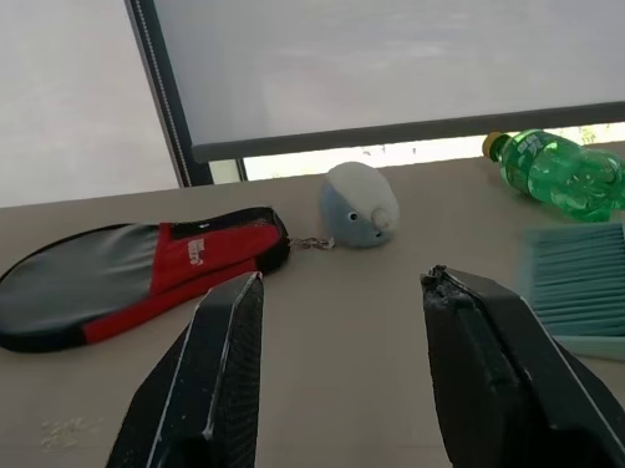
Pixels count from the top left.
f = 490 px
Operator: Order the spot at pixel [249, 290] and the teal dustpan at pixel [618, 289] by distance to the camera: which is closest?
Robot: the spot at pixel [249, 290]
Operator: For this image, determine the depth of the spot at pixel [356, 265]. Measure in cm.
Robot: 42.2 cm
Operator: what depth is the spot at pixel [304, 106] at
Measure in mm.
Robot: 736 mm
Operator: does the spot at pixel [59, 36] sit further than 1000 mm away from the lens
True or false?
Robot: false
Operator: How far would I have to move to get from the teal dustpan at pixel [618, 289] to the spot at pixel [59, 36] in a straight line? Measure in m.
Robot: 0.823 m
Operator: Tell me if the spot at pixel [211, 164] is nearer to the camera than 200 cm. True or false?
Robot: true
